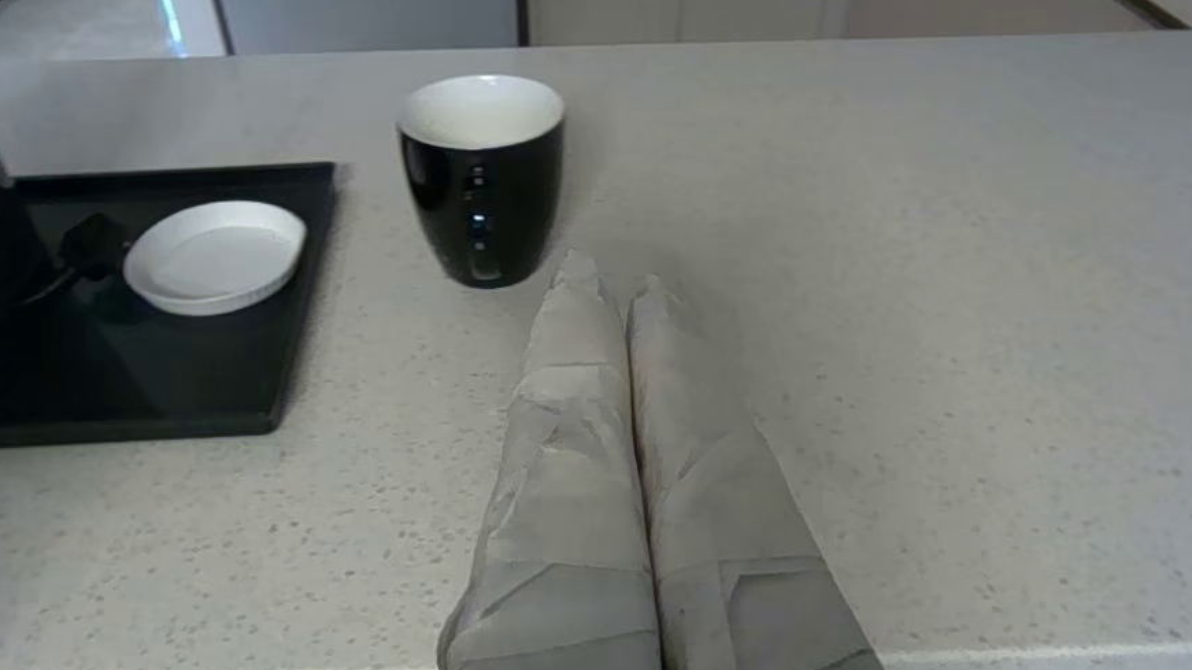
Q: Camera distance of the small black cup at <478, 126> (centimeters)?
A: 50.3 centimeters.
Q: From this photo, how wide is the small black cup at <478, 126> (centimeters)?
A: Around 7.8 centimeters across.
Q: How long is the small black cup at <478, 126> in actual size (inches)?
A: 4.8 inches or so.
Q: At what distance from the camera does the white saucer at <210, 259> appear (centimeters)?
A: 51.9 centimeters or so.
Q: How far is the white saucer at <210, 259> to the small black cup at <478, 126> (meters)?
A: It comes to 0.176 meters.
